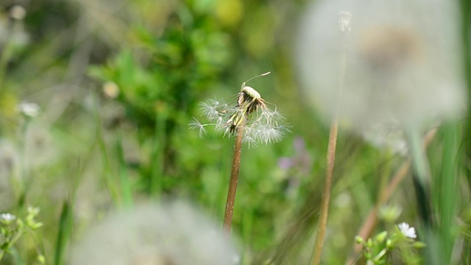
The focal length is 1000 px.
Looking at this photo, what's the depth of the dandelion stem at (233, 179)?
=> 36.7 cm
